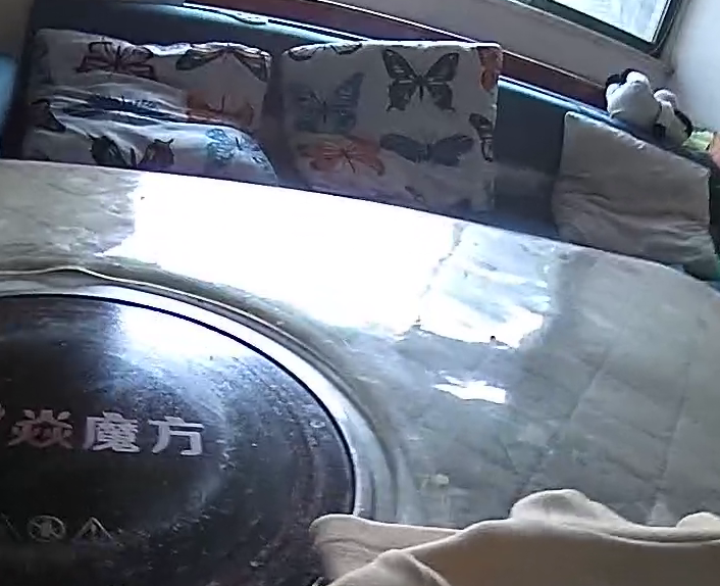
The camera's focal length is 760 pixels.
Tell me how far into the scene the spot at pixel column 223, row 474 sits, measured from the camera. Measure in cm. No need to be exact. Approximately 26 cm
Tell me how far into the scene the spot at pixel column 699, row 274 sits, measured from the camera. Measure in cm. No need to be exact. Approximately 219 cm
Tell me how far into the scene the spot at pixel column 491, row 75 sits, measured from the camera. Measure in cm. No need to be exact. Approximately 208 cm
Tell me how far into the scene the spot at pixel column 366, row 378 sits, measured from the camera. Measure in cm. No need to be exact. Approximately 35 cm
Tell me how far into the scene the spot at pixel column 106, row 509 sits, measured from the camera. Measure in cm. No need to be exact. Approximately 23 cm
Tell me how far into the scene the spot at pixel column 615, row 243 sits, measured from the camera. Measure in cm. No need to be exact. Approximately 217 cm
